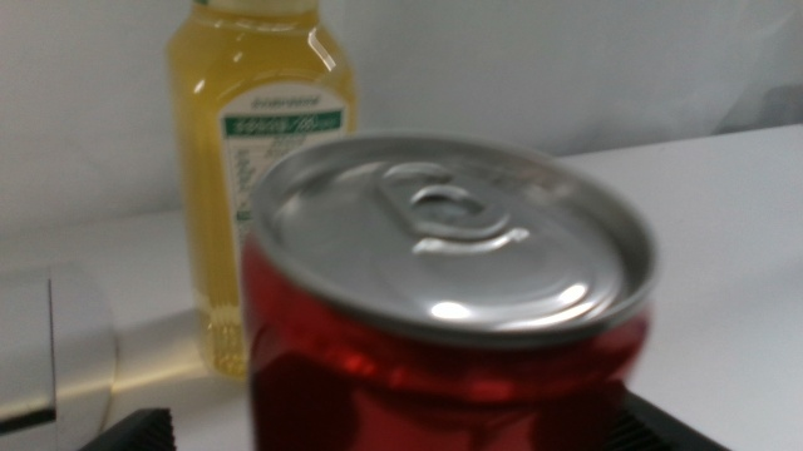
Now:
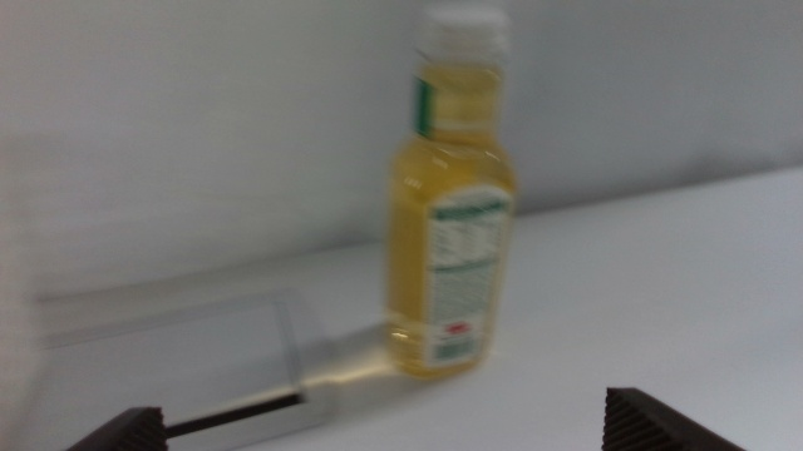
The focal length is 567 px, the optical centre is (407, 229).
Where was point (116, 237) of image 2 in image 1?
out of view
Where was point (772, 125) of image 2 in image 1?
[668, 91]
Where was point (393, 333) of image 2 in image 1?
[204, 320]
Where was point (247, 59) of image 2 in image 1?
out of view
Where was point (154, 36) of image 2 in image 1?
out of view
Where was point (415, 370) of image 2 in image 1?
[237, 369]
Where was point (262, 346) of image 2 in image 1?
[11, 343]
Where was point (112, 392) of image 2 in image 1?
out of view
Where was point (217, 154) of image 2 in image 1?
out of view
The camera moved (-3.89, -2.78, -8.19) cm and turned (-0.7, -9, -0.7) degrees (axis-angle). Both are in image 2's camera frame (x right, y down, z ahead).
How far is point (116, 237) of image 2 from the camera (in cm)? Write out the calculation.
Match in image 1: out of view, so can't triangulate
Depth by eye ≈ 36.2 cm
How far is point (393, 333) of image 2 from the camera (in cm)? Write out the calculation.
Match in image 1: (204, 320)
Lens distortion: small
Without the rotation = (204, 320) rotated by (0.7, 9, 0.7) degrees = (299, 307)
Shift in x = 299 - 393 = -94 px
Pixels from centre = 299 - 407 = -108 px
Depth = (focal length * move right - pixels from centre * move ahead) / shift = (567 * (-3.89) - (-108) * (-8.19)) / (-94) = (-2205.63 - 884.52) / (-94) = -3090.15 / (-94) = 32.9 cm
